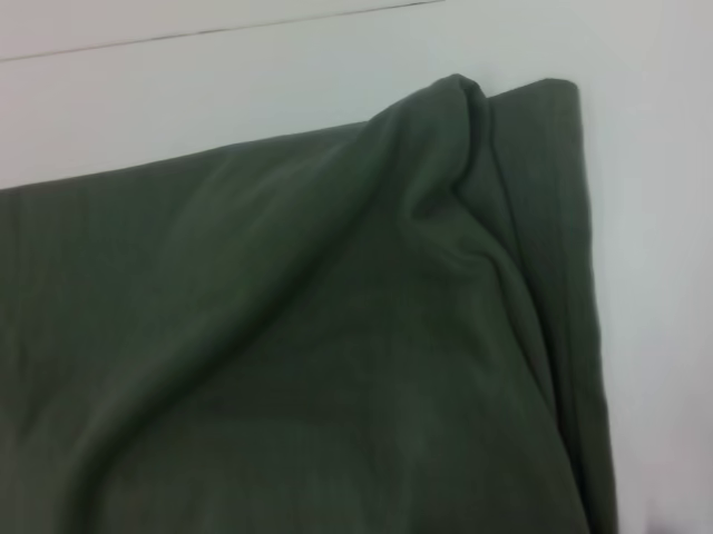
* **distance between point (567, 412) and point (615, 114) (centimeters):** 12
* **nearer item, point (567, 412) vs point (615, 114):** point (567, 412)
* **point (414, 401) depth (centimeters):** 23
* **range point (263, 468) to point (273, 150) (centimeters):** 14
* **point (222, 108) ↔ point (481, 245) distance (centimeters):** 17
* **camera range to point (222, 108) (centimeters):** 34
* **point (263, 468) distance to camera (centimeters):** 24
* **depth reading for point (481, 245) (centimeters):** 24
